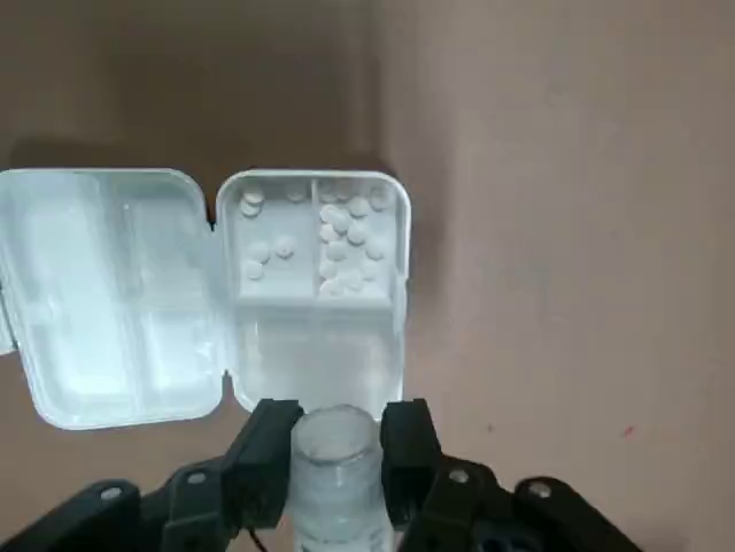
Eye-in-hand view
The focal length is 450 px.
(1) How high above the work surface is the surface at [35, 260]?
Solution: 20 mm
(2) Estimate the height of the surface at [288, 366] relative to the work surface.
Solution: 16 mm
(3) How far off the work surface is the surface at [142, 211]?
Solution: 16 mm
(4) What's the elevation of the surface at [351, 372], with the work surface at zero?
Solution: 20 mm
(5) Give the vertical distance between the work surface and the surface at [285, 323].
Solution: 16 mm
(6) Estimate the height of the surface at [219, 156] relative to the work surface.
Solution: 0 mm
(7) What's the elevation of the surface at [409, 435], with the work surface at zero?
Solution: 89 mm
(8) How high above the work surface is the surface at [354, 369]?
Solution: 20 mm
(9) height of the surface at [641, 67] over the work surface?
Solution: 0 mm
